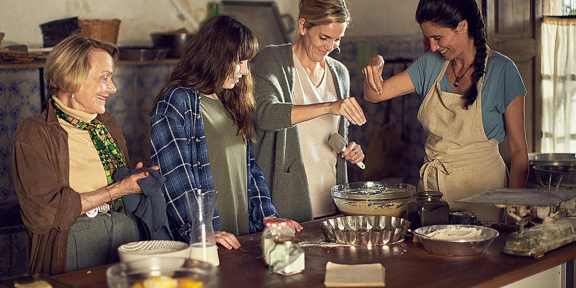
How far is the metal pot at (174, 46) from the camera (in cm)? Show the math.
Edges: (150, 35), (192, 36)
Real size: about 34.0 cm
Size in the image = sqrt((192 - 150)^2 + (36 - 35)^2) = 42 px
Focal length: about 580 px
Depth = focal length * real size / size in the image = 580 * 34.0 / 42 = 469.5 cm
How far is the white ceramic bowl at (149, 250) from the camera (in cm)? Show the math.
Edges: (117, 252), (189, 247)
Real size: about 23.0 cm
Size in the image = sqrt((189 - 117)^2 + (252 - 247)^2) = 72 px
Depth = focal length * real size / size in the image = 580 * 23.0 / 72 = 185.3 cm
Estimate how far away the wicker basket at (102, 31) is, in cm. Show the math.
Edges: (78, 23), (118, 31)
Real size: about 30.4 cm
Size in the image = sqrt((118 - 78)^2 + (31 - 23)^2) = 41 px
Depth = focal length * real size / size in the image = 580 * 30.4 / 41 = 430.0 cm
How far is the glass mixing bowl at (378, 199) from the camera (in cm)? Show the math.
Edges: (331, 194), (412, 197)
Real size: about 33.4 cm
Size in the image = sqrt((412 - 331)^2 + (197 - 194)^2) = 81 px
Depth = focal length * real size / size in the image = 580 * 33.4 / 81 = 239.2 cm
